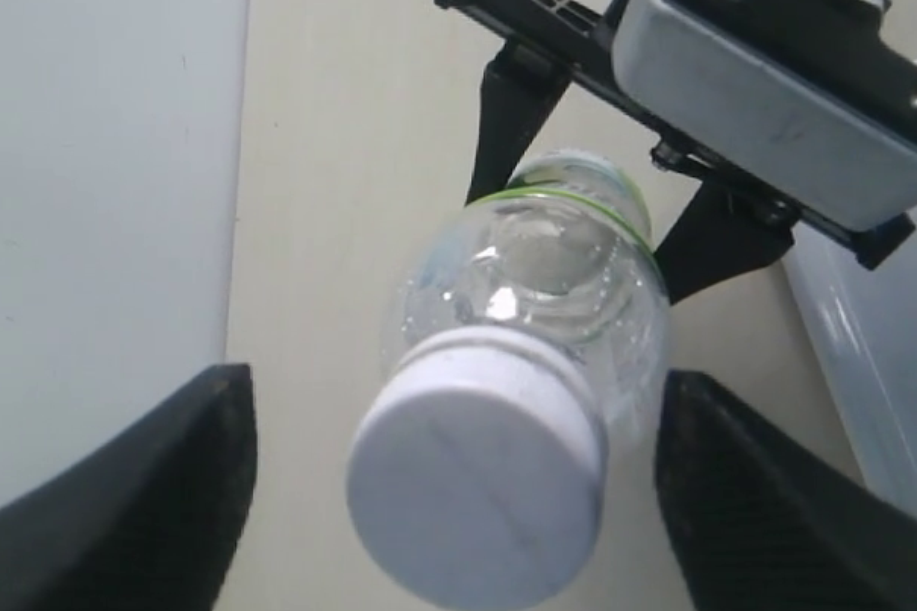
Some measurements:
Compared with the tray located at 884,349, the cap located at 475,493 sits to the left in the photo.
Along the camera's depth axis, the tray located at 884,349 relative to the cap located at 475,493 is farther.
